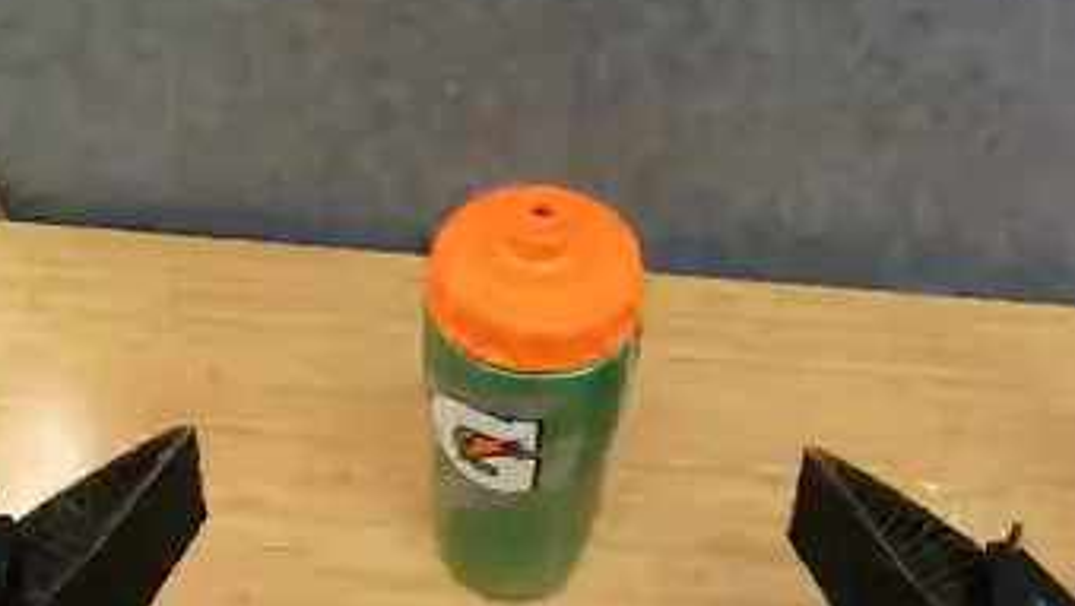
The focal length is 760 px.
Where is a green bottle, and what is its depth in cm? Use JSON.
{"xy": [534, 274], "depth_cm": 22.6}
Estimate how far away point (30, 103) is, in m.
0.489
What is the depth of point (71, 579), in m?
0.127
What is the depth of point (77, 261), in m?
0.513
